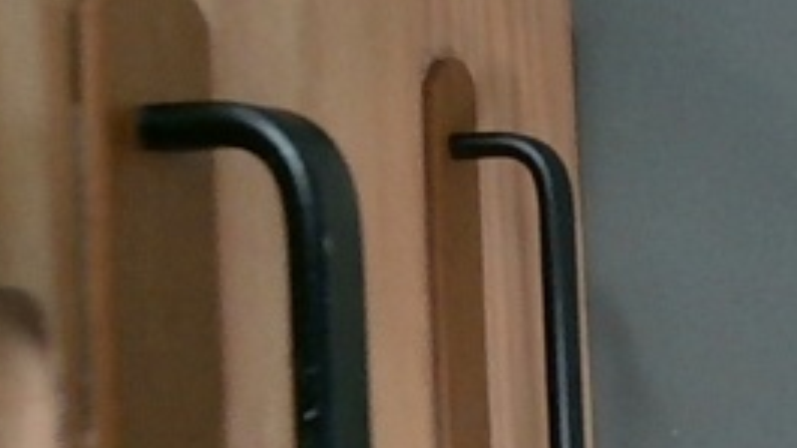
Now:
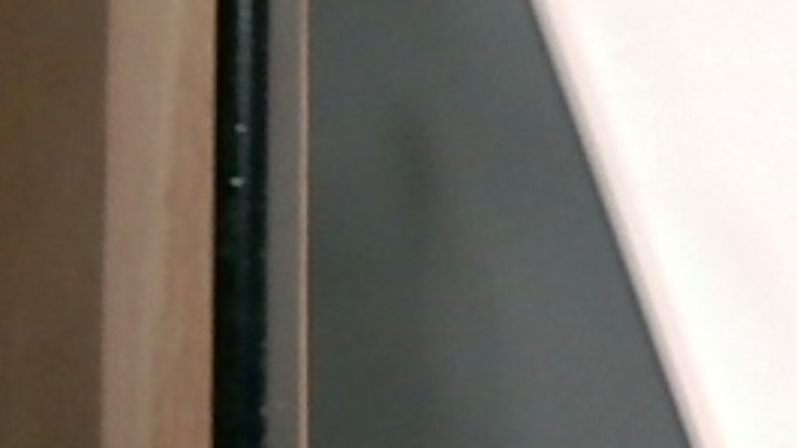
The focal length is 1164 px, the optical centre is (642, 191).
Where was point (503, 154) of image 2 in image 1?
out of view
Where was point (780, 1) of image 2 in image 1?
out of view
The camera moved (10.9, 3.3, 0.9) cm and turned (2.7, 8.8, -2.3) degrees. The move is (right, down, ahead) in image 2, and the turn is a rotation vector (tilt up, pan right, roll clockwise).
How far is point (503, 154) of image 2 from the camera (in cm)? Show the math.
Match in image 1: out of view, so can't triangulate
Estimated depth ≈ 40.7 cm
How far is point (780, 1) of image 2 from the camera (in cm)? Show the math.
Match in image 1: out of view, so can't triangulate
Estimated depth ≈ 40.0 cm
